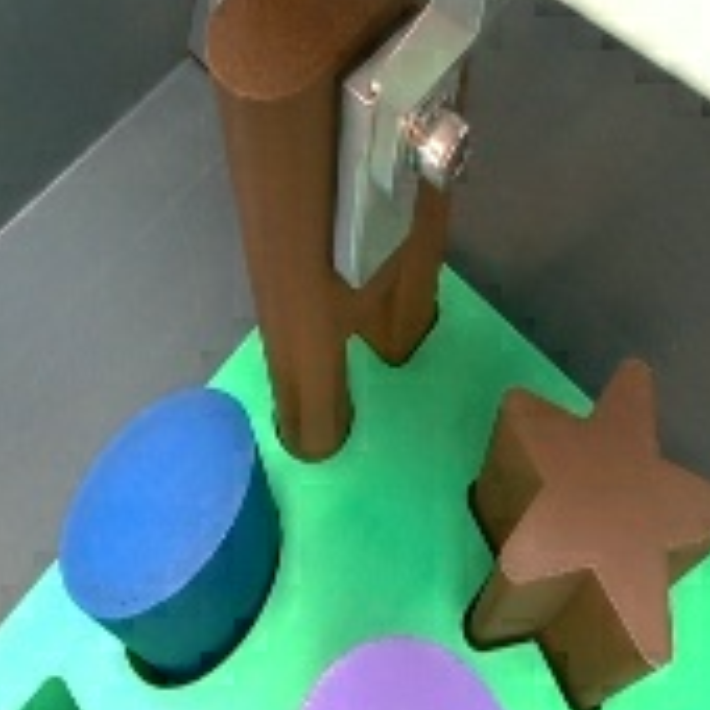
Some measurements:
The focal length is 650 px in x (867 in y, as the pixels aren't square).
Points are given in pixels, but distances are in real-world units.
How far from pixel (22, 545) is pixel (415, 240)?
18.7 centimeters.
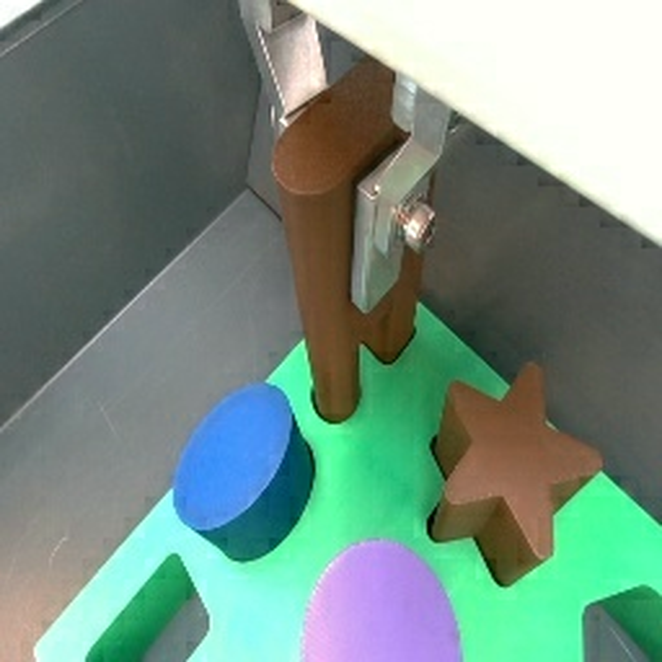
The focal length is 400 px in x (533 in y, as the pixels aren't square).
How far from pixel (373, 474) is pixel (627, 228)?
14.9 centimeters.
